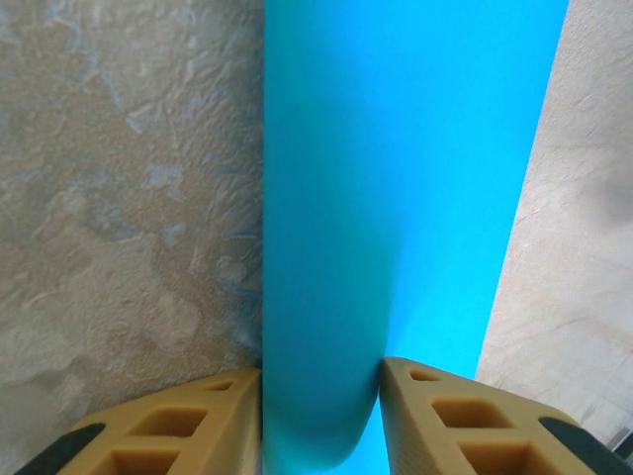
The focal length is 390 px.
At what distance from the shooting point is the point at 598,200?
0.161 m

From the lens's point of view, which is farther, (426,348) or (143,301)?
(426,348)

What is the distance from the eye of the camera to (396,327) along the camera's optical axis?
92 millimetres

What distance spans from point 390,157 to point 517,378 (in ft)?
0.521

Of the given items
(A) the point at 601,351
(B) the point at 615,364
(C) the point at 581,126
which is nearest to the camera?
(C) the point at 581,126

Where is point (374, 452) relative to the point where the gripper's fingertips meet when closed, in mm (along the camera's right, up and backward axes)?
(17, -27, -14)

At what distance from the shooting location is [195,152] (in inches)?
2.57

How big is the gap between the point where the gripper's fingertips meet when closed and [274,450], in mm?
22

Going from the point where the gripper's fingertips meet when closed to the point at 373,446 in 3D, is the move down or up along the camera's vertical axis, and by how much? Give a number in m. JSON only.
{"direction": "down", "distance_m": 0.025}

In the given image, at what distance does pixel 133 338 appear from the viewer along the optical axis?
0.231ft

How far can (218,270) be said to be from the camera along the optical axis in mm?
75

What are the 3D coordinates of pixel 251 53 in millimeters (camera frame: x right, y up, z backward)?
(-10, 30, -65)

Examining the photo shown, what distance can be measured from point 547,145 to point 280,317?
10.5 cm

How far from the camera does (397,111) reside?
6.9cm

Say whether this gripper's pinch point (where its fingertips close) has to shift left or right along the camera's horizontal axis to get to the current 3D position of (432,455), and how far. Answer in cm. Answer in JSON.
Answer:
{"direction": "right", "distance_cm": 1.7}

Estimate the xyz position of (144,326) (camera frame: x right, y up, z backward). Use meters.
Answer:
(-0.031, -0.017, -0.071)

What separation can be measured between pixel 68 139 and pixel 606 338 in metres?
0.296

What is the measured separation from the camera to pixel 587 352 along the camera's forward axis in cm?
22.6

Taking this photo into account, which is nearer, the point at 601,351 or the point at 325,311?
the point at 325,311

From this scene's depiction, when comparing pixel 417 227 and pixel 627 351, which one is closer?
pixel 417 227

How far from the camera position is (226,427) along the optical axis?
0.065m

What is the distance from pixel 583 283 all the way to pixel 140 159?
8.00 inches

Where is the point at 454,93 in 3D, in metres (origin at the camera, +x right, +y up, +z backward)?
(0.027, 0.027, -0.074)

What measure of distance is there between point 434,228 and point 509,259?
2.71 inches

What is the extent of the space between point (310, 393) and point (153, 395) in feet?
0.111

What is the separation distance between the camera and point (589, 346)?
225 millimetres

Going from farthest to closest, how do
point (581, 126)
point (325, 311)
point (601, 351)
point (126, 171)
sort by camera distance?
point (601, 351), point (581, 126), point (325, 311), point (126, 171)
